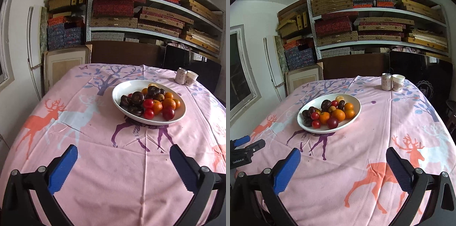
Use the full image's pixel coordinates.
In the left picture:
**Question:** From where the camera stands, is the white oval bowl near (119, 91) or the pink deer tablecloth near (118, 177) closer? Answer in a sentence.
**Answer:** Comparing the white oval bowl near (119, 91) with the pink deer tablecloth near (118, 177), the nearer to the camera is the pink deer tablecloth.

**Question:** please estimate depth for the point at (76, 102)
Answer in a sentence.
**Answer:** The range from the camera to the point at (76, 102) is 36.8 cm.

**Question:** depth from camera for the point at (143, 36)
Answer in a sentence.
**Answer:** The depth of the point at (143, 36) is 113.3 cm.

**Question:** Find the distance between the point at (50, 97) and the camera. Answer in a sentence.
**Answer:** The camera sees the point at (50, 97) at a depth of 37.9 cm.

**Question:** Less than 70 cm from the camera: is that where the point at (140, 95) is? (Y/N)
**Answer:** Y

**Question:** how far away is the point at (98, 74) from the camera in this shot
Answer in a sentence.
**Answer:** Measured from the camera, the point at (98, 74) is 58.0 cm away.

